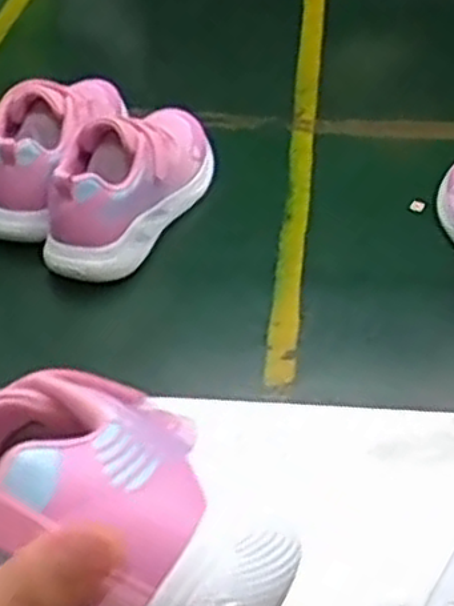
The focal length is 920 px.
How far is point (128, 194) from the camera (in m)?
0.72
